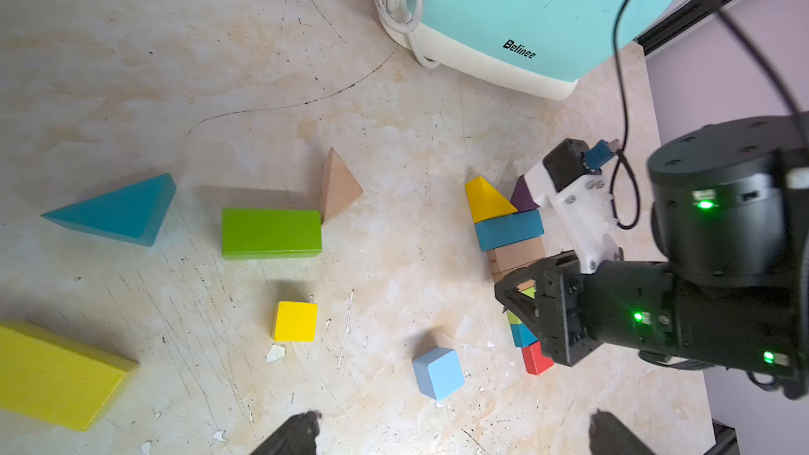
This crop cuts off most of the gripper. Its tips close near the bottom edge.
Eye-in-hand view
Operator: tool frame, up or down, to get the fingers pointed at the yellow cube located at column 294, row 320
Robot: Go down.
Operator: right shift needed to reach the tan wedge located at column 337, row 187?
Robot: No.
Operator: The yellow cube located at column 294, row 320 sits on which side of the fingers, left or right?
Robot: The answer is left.
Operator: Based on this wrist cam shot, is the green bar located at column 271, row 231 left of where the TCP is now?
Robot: Yes.
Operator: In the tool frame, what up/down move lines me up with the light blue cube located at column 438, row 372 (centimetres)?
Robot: Move the gripper 12cm down.
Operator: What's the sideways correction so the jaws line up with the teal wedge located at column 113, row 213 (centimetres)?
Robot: That's 18cm left.
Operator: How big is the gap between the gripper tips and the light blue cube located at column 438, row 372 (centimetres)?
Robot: 18cm from the fingertips.
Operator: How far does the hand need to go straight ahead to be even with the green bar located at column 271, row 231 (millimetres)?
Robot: 138mm more.
